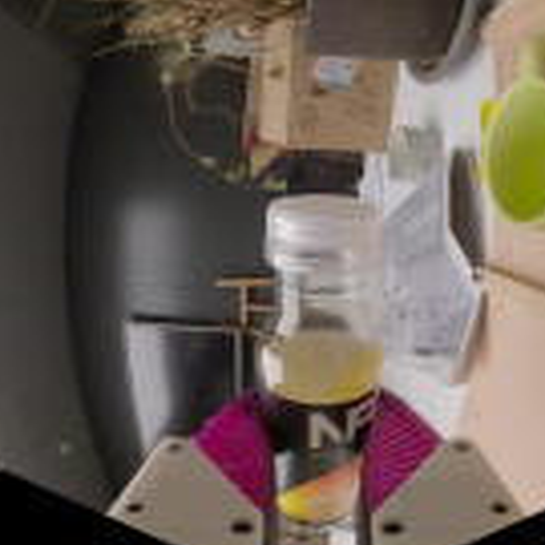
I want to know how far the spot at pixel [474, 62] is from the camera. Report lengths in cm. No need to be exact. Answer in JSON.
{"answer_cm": 31}

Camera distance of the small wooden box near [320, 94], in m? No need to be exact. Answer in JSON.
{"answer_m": 0.63}

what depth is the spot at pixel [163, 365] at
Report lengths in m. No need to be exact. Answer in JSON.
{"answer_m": 2.52}

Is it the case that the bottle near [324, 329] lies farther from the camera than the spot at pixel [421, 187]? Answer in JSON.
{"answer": false}

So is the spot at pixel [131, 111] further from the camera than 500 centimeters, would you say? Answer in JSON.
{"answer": false}

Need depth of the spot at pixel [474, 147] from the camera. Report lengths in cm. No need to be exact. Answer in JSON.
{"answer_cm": 33}

